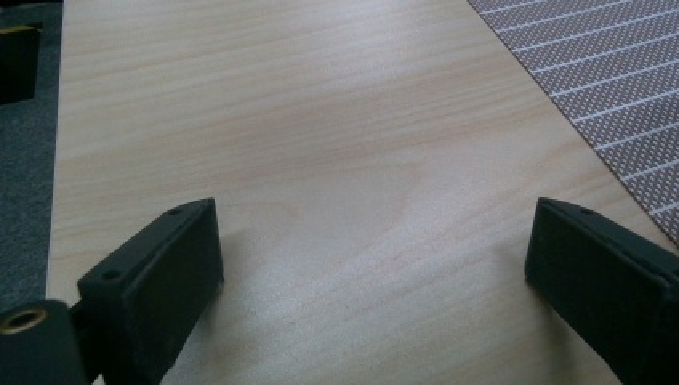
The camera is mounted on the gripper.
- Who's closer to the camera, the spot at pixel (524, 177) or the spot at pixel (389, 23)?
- the spot at pixel (524, 177)
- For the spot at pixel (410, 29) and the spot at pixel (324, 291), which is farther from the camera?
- the spot at pixel (410, 29)
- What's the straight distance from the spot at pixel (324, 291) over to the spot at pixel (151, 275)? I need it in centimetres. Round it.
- about 5 centimetres
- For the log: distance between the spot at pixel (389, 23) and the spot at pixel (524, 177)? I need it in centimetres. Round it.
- about 9 centimetres
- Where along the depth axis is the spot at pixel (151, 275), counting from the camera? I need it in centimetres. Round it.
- about 6 centimetres
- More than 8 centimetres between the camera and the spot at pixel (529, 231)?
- yes
